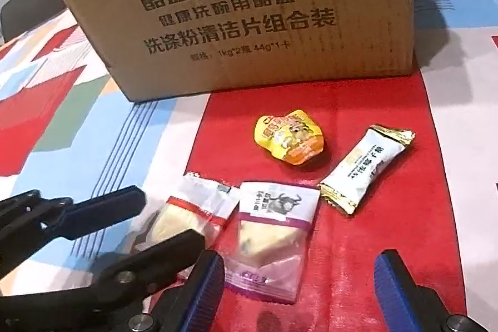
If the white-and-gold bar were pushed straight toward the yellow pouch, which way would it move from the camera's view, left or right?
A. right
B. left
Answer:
B
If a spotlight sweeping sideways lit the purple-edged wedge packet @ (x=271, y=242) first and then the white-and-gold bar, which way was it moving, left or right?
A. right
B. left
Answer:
A
